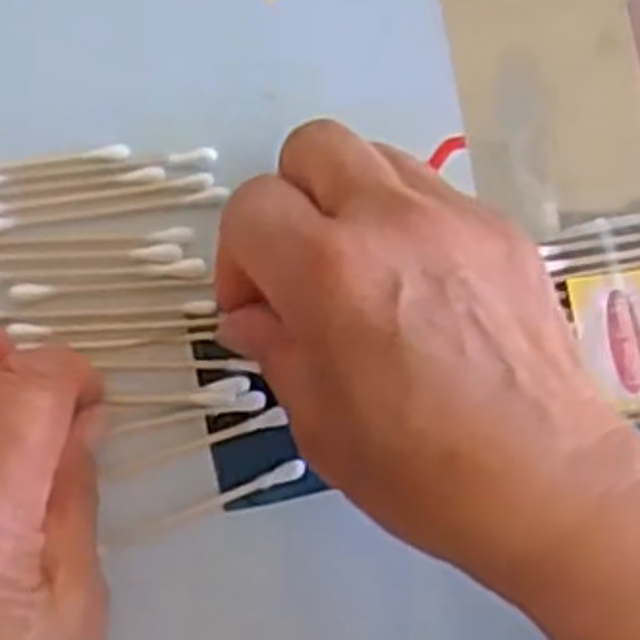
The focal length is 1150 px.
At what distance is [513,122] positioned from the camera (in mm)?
344

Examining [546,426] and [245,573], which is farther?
[245,573]

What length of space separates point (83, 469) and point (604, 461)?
13.3 centimetres

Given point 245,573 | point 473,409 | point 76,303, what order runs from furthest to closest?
point 245,573 > point 76,303 > point 473,409

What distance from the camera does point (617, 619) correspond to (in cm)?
24.7

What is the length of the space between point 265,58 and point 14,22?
0.249 ft

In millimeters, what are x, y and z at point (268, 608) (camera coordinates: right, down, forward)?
(-17, 91, 372)

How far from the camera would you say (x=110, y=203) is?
12.96 inches

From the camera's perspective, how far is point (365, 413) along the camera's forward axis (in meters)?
0.261

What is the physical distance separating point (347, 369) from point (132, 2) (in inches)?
5.73

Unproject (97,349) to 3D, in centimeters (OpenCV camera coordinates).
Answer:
(-6.4, 0.9, 32.7)

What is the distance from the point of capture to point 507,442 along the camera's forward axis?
0.841ft

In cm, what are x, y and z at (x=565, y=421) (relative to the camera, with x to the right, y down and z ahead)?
(5.5, 2.2, 26.3)

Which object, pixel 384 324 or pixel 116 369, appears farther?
pixel 116 369

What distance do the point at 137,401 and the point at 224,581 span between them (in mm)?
79

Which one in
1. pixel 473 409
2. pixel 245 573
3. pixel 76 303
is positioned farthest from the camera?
pixel 245 573

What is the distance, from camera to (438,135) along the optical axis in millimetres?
344

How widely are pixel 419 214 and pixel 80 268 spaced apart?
0.106 metres

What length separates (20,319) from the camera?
32.6 centimetres

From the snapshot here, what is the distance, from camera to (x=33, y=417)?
0.894 ft

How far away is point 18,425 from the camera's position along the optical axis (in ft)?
0.885

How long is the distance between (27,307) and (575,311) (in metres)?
0.157
